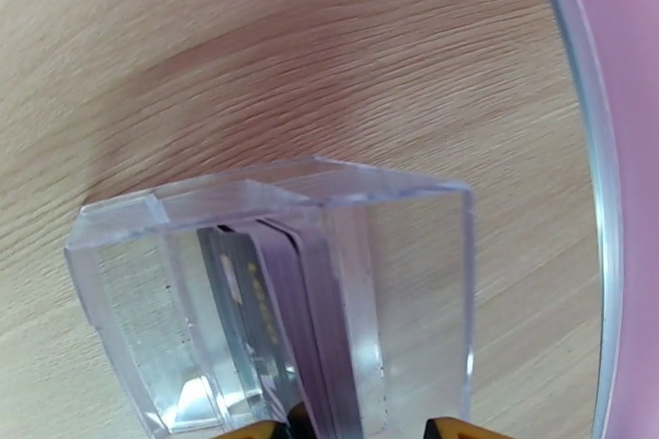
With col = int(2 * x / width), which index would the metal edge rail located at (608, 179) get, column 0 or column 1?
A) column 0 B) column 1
B
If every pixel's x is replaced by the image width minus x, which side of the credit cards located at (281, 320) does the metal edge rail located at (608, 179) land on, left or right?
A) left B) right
A
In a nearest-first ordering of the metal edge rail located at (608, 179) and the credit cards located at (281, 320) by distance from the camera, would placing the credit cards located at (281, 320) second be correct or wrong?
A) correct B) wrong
B
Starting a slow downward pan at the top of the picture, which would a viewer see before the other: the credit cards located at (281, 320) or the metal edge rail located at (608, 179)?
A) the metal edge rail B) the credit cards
A
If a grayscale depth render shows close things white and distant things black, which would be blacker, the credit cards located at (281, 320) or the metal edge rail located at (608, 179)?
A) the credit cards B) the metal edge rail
B
